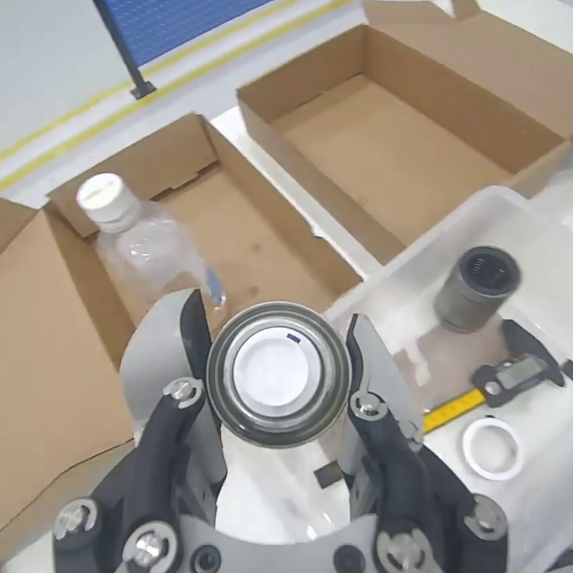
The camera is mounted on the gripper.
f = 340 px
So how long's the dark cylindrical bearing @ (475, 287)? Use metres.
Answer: around 0.086m
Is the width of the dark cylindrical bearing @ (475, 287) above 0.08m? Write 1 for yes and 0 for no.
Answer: 0
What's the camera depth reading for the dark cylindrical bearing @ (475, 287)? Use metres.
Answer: around 0.267m
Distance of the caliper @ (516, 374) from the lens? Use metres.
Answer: around 0.288m
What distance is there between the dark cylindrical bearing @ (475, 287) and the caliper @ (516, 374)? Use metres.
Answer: around 0.089m
